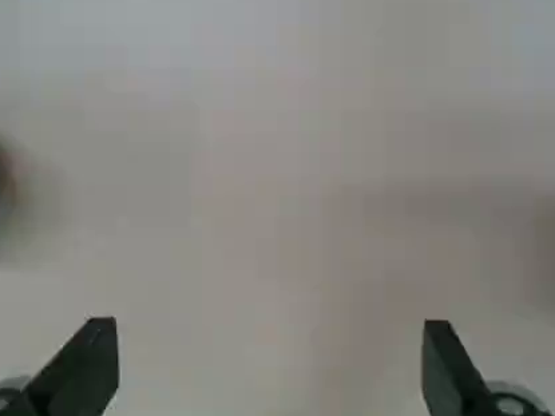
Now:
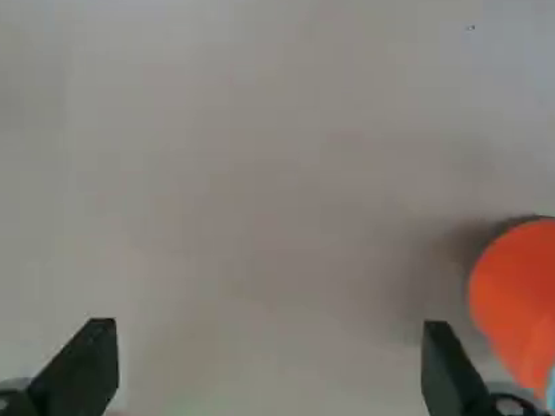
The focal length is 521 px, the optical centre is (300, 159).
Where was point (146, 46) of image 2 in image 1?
[264, 102]
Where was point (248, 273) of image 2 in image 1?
[403, 288]
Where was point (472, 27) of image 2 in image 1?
out of view
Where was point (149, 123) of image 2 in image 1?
[281, 171]
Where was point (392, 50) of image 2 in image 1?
[491, 46]
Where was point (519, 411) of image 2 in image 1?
on the gripper
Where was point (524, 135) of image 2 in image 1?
out of view
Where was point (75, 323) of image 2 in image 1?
[253, 371]
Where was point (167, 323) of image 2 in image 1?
[337, 352]
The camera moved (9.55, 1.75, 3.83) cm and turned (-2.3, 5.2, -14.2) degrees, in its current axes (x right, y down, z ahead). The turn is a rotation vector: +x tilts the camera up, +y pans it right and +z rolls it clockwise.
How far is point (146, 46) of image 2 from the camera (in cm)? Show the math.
In image 1: (264, 102)
Lens distortion: small
Without the rotation = (264, 102) rotated by (2.3, -5.2, 14.2) degrees = (234, 67)
Shift in x = 234 − 146 = 88 px
Pixels from centre = 234 − 300 = -66 px
Depth = (focal length × move right − pixels from centre × move ahead) ÷ shift = (521 × 9.55 − (-66) × 3.83) ÷ 88 = (4975.55 − (-252.78)) ÷ 88 = 5228.33 ÷ 88 = 59.4 cm
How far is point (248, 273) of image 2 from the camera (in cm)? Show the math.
In image 1: (403, 288)
Lens distortion: small
Without the rotation = (403, 288) rotated by (2.3, -5.2, 14.2) degrees = (323, 280)
Shift in x = 323 − 248 = 75 px
Pixels from centre = 323 − 300 = 23 px
Depth = (focal length × move right − pixels from centre × move ahead) ÷ shift = (521 × 9.55 − 23 × 3.83) ÷ 75 = (4975.55 − 88.09) ÷ 75 = 4887.46 ÷ 75 = 65.2 cm
